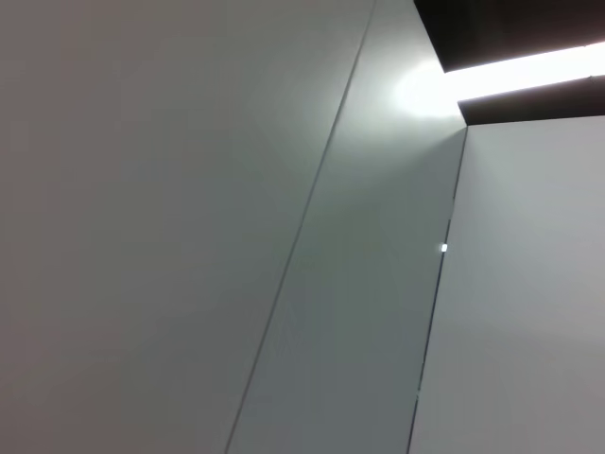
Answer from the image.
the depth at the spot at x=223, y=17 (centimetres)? 54 centimetres.
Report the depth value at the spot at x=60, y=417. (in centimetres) 40 centimetres.
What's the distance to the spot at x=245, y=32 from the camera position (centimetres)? 56 centimetres.
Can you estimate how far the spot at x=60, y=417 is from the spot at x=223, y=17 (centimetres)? 37 centimetres.
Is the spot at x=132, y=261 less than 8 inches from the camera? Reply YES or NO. NO.
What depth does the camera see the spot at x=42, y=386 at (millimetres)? 390 millimetres.
